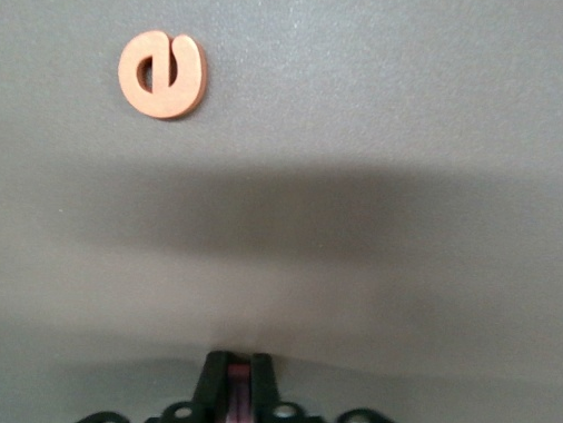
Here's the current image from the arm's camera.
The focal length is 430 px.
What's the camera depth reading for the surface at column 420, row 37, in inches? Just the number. 5.1
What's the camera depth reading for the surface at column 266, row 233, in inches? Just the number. 5.6
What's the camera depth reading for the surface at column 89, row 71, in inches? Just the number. 5.3
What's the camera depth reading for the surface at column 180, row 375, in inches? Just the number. 6.1
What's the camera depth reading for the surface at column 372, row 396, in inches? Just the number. 6.1
